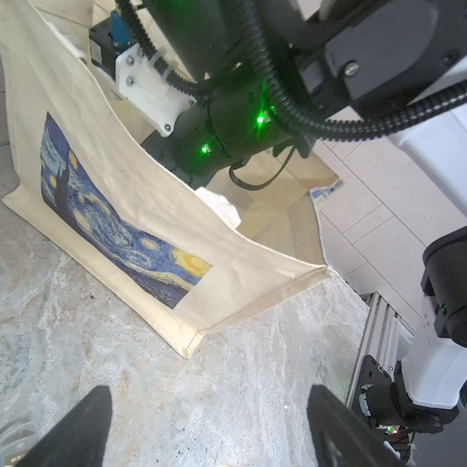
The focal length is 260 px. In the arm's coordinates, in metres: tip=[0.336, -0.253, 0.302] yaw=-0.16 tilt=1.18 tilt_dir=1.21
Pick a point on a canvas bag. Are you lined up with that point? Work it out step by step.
Canvas bag: pixel (131, 193)
Spot straight below the gripper: (103, 442)
Offset right in the picture ≈ -0.043 m (measured parallel to the ground, though from here the point appears right of the landing spot)
Offset up in the picture ≈ 0.144 m
Picture right, in the arm's axes = (cos(yaw), sin(yaw)) = (cos(-0.16), sin(-0.16)) = (0.987, -0.159)
Picture up, in the arm's axes = (-sin(yaw), cos(yaw)) = (0.159, 0.987)
Move = offset right * picture right + offset up * picture up = -0.043 * (0.987, -0.159) + 0.144 * (0.159, 0.987) = (-0.020, 0.149) m
Target = tip + move = (0.336, -0.253) + (-0.020, 0.149) = (0.316, -0.104) m
Distance to move = sqrt((-0.020)^2 + 0.149^2) = 0.150 m
Lined up (within 0.02 m)? 0.150 >= 0.02, so no
